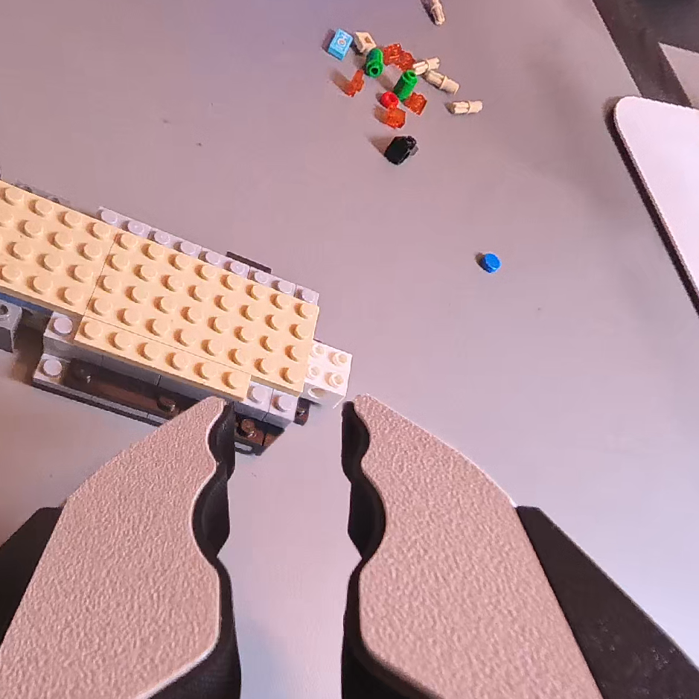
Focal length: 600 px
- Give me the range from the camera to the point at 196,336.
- 16.9 centimeters
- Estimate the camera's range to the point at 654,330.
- 30.5 centimeters
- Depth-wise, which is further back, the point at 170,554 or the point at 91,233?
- the point at 91,233
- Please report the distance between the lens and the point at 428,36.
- 34.0 centimeters
